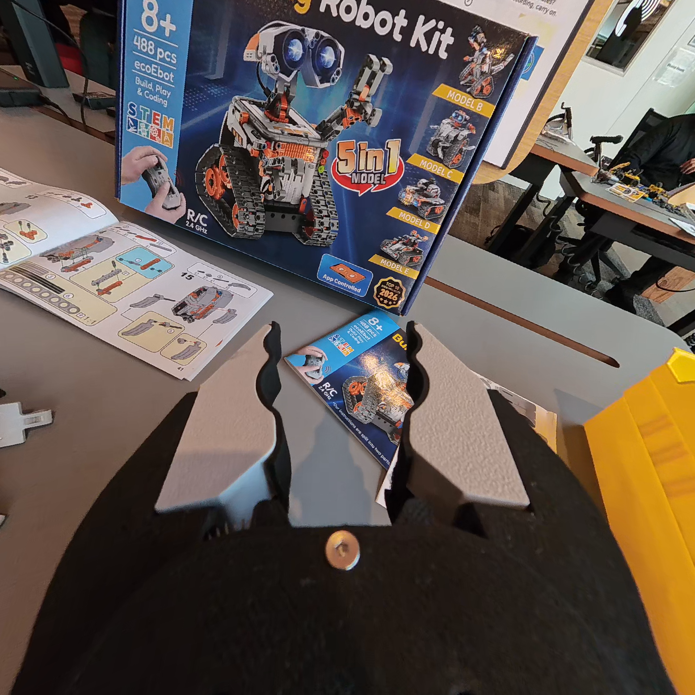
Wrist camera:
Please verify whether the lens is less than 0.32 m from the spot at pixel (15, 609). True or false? True
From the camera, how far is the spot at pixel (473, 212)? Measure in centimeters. Around 267.6 cm
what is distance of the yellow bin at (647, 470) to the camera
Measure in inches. Around 8.4 in
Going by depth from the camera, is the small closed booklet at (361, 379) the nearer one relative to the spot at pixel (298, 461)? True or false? False
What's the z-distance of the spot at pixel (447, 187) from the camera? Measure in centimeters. Around 24.6 cm
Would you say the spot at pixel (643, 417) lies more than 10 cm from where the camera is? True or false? True
